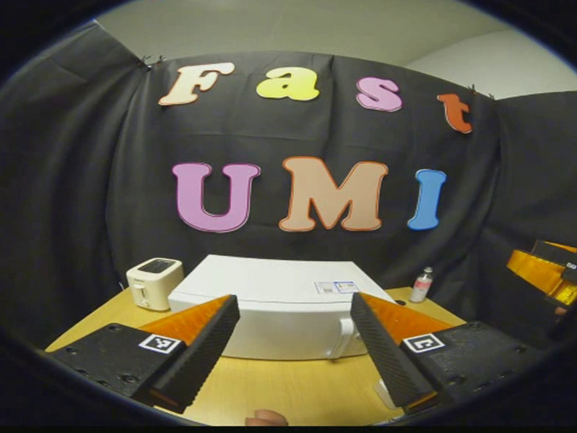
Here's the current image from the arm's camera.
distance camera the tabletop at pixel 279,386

28.6 centimeters

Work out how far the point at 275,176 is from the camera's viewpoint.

70.7 centimeters

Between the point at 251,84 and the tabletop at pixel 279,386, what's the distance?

88.9 centimeters

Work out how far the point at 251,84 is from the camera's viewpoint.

63.5 centimeters

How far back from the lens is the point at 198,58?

59.0 centimeters

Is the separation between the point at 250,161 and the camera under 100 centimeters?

yes

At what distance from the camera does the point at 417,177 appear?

71.2 centimeters

